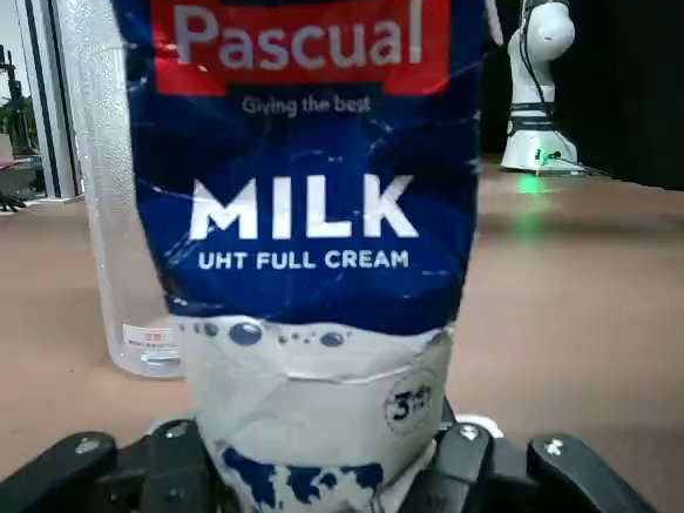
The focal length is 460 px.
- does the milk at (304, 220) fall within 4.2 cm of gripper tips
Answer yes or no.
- No.
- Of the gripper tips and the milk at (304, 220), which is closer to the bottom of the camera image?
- The gripper tips.
